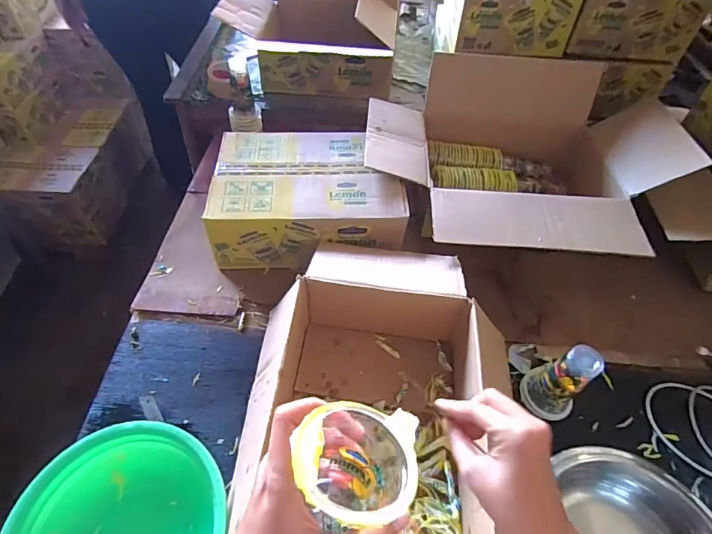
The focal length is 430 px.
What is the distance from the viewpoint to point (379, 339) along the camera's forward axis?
2.279ft

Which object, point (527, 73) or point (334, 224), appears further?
point (527, 73)

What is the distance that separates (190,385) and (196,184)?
18.55 inches

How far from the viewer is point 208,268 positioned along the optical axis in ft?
2.574

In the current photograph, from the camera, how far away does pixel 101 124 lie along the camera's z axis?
1.568m

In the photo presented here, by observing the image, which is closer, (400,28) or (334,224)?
(334,224)

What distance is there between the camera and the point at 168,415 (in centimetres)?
61.4

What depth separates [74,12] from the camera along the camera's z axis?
4.260 feet

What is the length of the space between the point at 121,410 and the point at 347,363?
339mm

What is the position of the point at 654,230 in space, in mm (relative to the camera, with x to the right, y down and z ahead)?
(497, -62, 746)

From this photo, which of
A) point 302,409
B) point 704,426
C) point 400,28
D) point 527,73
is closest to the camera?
point 302,409

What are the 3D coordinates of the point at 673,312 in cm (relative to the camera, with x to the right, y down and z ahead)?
(53.1, 7.4, 75.9)

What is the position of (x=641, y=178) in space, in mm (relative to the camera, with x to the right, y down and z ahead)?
(487, -153, 758)

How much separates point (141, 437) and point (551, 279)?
0.665 metres

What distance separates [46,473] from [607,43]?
4.029 feet

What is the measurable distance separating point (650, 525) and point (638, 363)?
0.249 meters

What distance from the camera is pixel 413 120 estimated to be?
87.2 cm

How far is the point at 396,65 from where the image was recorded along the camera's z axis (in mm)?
1242

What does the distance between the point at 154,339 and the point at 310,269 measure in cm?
28.8

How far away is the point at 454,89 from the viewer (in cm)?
88.7

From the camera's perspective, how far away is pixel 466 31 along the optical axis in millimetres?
939

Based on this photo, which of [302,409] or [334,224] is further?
[334,224]

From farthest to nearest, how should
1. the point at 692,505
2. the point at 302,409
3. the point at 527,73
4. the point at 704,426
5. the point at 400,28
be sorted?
the point at 400,28 > the point at 527,73 > the point at 704,426 > the point at 692,505 > the point at 302,409
